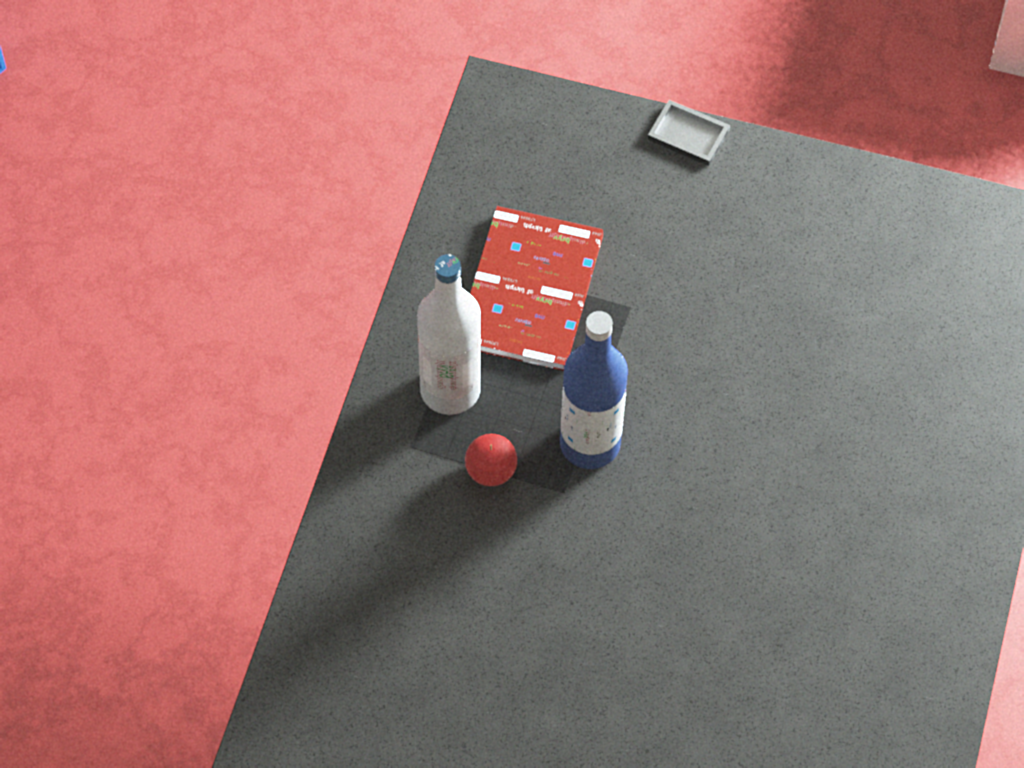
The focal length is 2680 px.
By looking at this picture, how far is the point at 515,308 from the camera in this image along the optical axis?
135.58 inches

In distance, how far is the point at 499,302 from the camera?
3448 millimetres

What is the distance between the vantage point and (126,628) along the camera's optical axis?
3.914m

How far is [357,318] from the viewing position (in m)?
4.168

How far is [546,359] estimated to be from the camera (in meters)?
3.408

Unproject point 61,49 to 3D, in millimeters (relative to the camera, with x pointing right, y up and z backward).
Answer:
(-740, 549, -4406)

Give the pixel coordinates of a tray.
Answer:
(688, 132)

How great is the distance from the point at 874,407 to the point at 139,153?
1.452 m

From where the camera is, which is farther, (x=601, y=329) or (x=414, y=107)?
(x=414, y=107)

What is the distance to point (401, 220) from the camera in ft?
13.957

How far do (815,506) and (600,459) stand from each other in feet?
0.896

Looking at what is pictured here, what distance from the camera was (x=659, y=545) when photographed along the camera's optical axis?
10.840 ft

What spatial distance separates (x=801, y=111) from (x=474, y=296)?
1098 millimetres

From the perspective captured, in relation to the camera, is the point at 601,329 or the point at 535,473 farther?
the point at 535,473

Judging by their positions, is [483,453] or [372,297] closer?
[483,453]

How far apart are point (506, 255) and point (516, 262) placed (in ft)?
0.055

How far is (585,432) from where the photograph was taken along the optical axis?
326.8 centimetres

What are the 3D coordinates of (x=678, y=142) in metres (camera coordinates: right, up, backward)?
(0.222, 0.323, -3.585)
